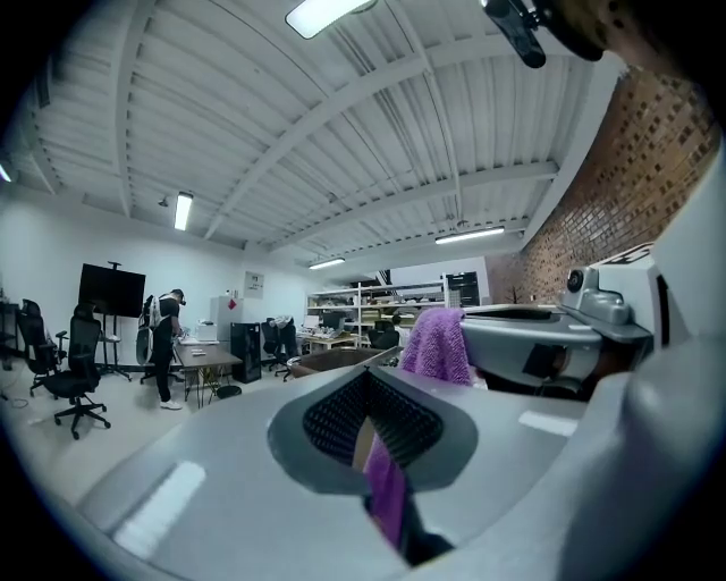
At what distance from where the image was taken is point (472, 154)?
1847 millimetres

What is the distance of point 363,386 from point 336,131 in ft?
7.58

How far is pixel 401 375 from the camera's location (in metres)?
0.09

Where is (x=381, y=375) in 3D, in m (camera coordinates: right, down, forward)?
(0.012, 0.060, 0.094)

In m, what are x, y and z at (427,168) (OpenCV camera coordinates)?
(0.944, -1.572, 2.164)

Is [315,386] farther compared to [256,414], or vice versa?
[315,386]

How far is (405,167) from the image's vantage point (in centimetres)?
215.5

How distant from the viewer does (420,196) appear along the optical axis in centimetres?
251.5

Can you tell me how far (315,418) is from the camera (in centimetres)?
6.2

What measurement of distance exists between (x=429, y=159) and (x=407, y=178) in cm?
44.3

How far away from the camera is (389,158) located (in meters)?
2.02

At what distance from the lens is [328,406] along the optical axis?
70mm

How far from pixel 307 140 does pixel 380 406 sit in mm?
2404

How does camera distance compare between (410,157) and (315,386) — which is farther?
(410,157)

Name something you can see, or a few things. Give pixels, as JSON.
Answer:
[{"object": "cloth", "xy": [388, 490]}]

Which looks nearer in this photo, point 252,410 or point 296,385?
point 252,410

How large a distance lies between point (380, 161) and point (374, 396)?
2.58 m

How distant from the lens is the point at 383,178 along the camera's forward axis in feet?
7.72
